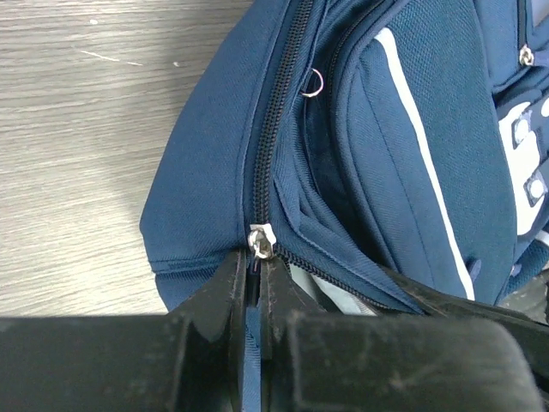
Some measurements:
Input: Which is nearest the camera out of the small silver zip slider located at (262, 243) and the spot at (219, 41)?
Output: The small silver zip slider located at (262, 243)
Input: Which is nearest the camera out of the spot at (3, 90) and the spot at (322, 135)?
Output: The spot at (322, 135)
Input: Which is nearest the camera out of the spot at (371, 206) and the spot at (96, 279)?
Output: The spot at (371, 206)
Input: Which is nearest the camera out of the spot at (137, 222) and the spot at (360, 193)?
Output: The spot at (360, 193)
Input: What's the distance between the spot at (219, 41) and the small silver zip slider located at (262, 243) (centimetres)?
Output: 19.1 cm
Input: how far between the spot at (371, 206) and the spot at (360, 193)
[centimetres]
Output: 0.9 cm
Input: Estimate the real-world distance between the spot at (3, 90) and the spot at (137, 222). [centimetres]
Output: 11.9 cm
